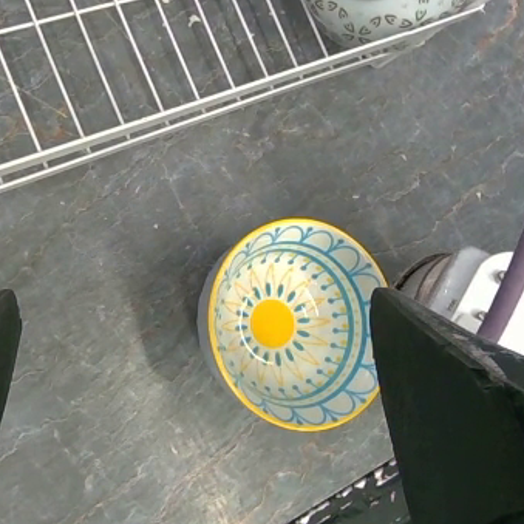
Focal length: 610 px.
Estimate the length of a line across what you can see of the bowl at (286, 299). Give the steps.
Physical size ≈ 12.0 cm
Edge pixels: (282, 427), (297, 218)
Apparent size = √((297 - 282)² + (427 - 218)²) = 210 px
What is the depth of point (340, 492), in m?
0.419
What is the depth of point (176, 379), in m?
0.392
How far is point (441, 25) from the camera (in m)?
0.377
